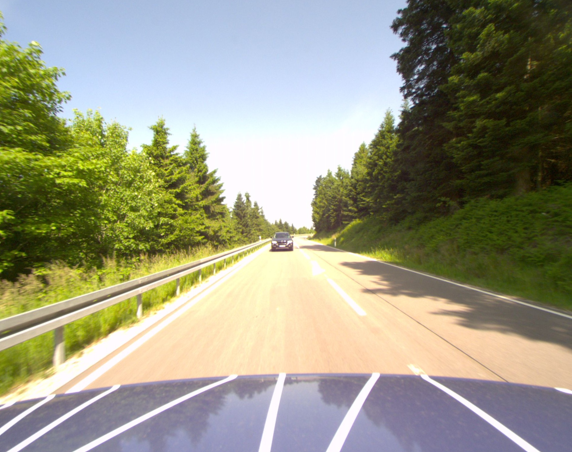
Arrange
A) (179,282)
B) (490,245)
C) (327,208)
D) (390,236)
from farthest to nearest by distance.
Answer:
(327,208)
(390,236)
(490,245)
(179,282)

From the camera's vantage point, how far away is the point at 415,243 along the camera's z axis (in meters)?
16.6

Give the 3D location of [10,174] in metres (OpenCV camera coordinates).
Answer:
(-7.05, -1.31, 7.03)

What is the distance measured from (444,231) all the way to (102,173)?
15.1m

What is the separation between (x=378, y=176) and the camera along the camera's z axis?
97.0ft

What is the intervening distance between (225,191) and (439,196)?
20.5 meters

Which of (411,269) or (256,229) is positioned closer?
(411,269)

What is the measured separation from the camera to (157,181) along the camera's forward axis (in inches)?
739

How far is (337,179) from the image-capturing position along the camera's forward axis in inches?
2213

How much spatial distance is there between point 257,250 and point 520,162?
2021 centimetres

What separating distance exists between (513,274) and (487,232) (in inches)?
109

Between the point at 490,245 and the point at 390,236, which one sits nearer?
the point at 490,245

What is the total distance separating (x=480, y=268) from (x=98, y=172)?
1385 cm

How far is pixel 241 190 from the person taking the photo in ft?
221

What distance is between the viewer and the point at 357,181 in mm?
42982

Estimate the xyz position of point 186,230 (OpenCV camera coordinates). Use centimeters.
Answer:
(-858, 43, 2374)

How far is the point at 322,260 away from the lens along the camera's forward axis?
53.3 feet

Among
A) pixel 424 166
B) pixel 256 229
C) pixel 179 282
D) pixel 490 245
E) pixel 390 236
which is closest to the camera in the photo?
pixel 179 282

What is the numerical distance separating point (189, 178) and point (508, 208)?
21328 mm

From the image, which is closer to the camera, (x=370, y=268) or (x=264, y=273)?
(x=264, y=273)

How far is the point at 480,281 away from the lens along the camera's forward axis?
32.3ft

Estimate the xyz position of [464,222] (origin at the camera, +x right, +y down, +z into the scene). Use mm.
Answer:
(8526, -138, 13390)

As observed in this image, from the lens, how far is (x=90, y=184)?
985 cm
